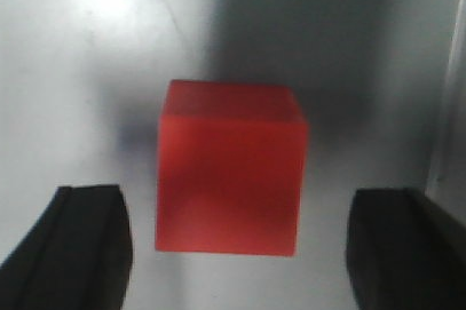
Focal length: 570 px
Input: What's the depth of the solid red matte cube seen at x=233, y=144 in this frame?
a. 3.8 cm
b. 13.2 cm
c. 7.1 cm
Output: b
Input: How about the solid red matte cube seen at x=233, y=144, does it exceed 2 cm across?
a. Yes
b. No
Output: a
